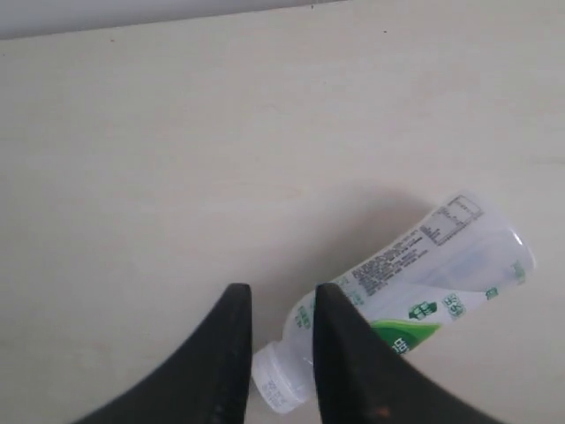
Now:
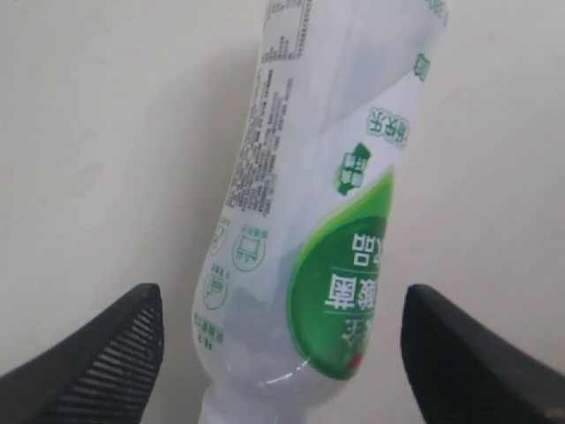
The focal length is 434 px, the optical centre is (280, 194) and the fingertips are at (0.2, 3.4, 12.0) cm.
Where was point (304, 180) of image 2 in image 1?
[397, 296]
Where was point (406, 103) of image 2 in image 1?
[470, 303]
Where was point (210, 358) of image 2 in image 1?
[293, 330]
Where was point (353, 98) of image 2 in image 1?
[444, 281]
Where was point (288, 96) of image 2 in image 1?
[420, 256]
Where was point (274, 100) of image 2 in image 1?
[412, 251]
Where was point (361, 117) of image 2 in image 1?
[444, 292]
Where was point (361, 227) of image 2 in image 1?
[405, 337]
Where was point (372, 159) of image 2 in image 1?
[435, 313]
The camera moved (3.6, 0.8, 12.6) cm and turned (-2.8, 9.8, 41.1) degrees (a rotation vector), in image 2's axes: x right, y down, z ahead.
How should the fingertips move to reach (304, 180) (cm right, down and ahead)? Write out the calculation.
In image 1: (397, 296)
Lens distortion: small
Corrected for the turn = (397, 296) rotated by (2.8, -9.8, -41.1) degrees = (354, 200)
Parallax in x = 354 - 304 = 50 px
Pixels from centre = 354 - 280 = 74 px
Depth = (focal length · move right - pixels from centre · move ahead) / parallax = (434 · 3.6 - 74 · 12.6) / 50 = (1562.4 - 932.4) / 50 = 630 / 50 = 12.6 cm
Right of the camera = (x - centre x) · depth / focal length = (304 - 280) · 12.6 / 434 = 0.7 cm
Down from the camera = (y - centre y) · depth / focal length = (180 - 194) · 12.6 / 434 = -0.4 cm
From the fingertips = (right, down, depth) - fingertips = (0.7, -0.4, 12.6) - (0.2, 3.4, 12.0) = (0.5, -3.8, 0.6) cm
Between the fingers? no
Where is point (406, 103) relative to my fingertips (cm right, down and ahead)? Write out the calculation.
In image 1: (470, 303)
Lens distortion: small
Corrected for the turn = (470, 303) rotated by (2.8, -9.8, -41.1) degrees = (407, 160)
Parallax in y = 160 - 103 = 57 px
Pixels from centre = 160 - 194 = -34 px
Depth = (focal length · move down - pixels from centre · move ahead) / parallax = (434 · 0.8 - (-34) · 12.6) / 57 = (347.2 - (-428.4)) / 57 = 775.6 / 57 = 13.6 cm
Right of the camera = (x - centre x) · depth / focal length = (406 - 280) · 13.6 / 434 = 3.9 cm
Down from the camera = (y - centre y) · depth / focal length = (103 - 194) · 13.6 / 434 = -2.9 cm
From the fingertips = (right, down, depth) - fingertips = (3.9, -2.9, 13.6) - (0.2, 3.4, 12.0) = (3.7, -6.3, 1.6) cm
Between the fingers? no
